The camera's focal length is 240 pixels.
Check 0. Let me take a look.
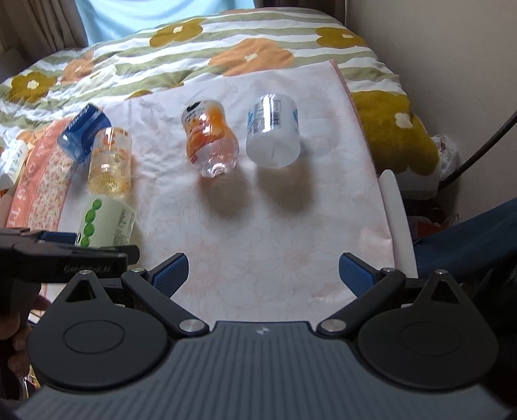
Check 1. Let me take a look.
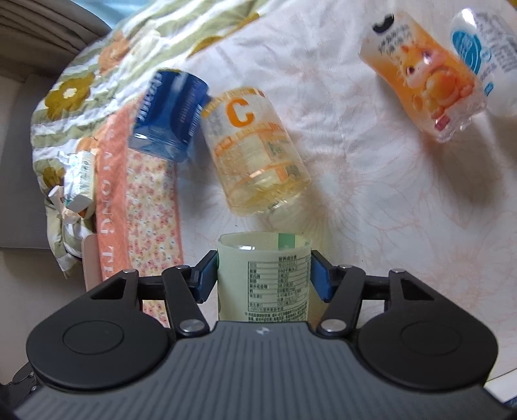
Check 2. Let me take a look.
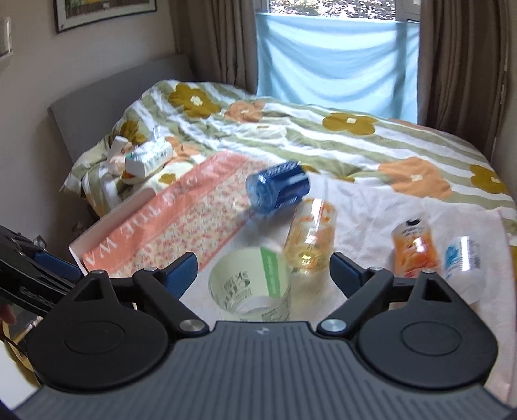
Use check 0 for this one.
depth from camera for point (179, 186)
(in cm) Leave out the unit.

28.3

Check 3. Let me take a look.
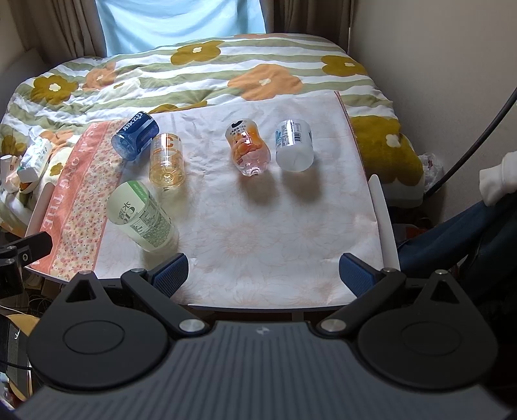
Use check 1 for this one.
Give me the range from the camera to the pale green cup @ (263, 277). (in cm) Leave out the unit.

10.5

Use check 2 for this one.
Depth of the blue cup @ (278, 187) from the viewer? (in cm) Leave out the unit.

35.2

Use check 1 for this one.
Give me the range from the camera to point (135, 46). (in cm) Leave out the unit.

72.1

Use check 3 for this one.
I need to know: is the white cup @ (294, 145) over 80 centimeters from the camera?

No

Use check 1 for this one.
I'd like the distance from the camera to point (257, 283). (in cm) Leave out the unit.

10.6

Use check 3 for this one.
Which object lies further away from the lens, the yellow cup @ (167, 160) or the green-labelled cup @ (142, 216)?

yellow cup

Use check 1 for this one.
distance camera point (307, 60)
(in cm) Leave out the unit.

19.3

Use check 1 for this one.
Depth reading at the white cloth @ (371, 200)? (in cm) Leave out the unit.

16.0

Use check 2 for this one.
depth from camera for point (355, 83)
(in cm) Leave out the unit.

134.8

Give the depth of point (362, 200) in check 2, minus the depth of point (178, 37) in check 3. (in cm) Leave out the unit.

-91.6

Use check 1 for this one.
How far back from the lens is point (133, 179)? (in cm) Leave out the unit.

29.4

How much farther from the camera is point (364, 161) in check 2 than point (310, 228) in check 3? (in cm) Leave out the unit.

47.8

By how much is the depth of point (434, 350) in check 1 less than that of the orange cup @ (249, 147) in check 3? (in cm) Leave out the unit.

31.7

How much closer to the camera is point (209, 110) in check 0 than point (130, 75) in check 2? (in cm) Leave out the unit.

89.5

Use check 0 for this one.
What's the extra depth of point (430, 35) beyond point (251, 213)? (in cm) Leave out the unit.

25.4

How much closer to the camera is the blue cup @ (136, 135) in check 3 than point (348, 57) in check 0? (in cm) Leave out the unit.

25.8

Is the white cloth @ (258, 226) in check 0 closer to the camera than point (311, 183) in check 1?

No

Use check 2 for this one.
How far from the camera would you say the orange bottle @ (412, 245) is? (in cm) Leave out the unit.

23.5

